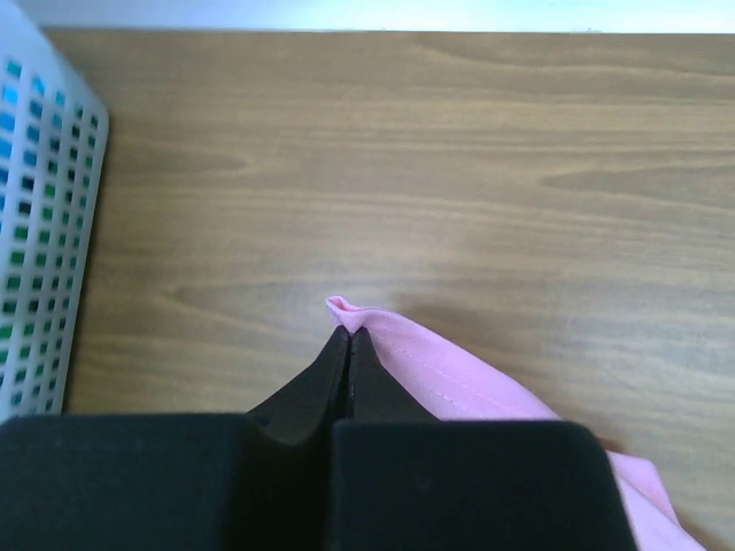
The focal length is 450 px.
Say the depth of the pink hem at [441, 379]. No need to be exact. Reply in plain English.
Its depth is about 19 cm.
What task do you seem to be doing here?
I seem to be picking up or moving a piece of pink cloth by its edge, perhaps to fold it or put it in the basket.
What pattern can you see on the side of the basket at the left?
It has a grid of small, roughly square holes.
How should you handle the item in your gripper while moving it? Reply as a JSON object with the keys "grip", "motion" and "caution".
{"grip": "keep the jaws closed on the pinched edge", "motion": "lift slowly and smoothly", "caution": "avoid snagging or dragging the loose part"}
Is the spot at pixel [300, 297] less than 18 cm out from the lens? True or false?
False.
